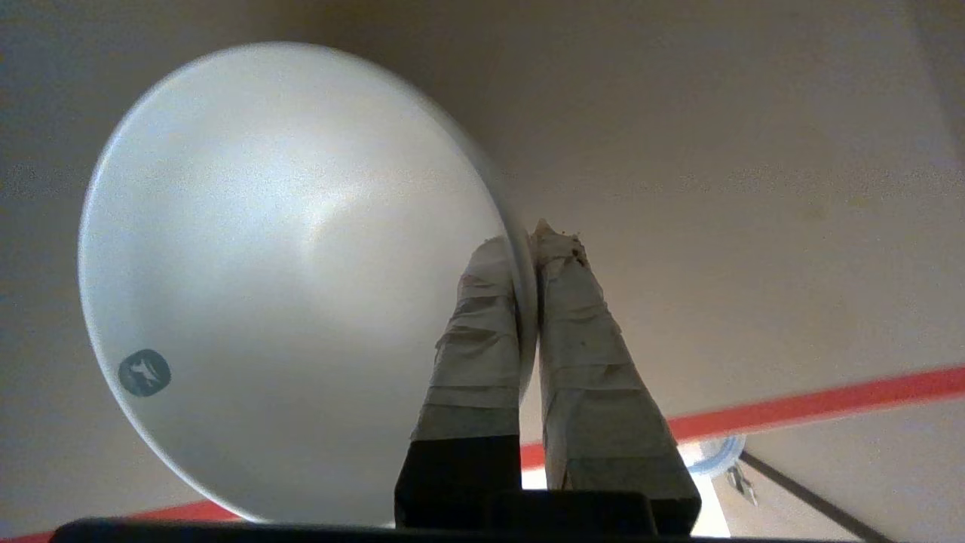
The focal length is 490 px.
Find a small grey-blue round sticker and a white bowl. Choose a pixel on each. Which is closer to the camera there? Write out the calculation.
Small grey-blue round sticker: at (142, 372), depth ≈ 13.2 cm
White bowl: at (292, 208), depth ≈ 15.8 cm
Depths: 13.2 < 15.8
Answer: small grey-blue round sticker
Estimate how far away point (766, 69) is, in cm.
19.8
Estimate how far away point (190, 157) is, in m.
0.136
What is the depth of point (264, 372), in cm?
15.5
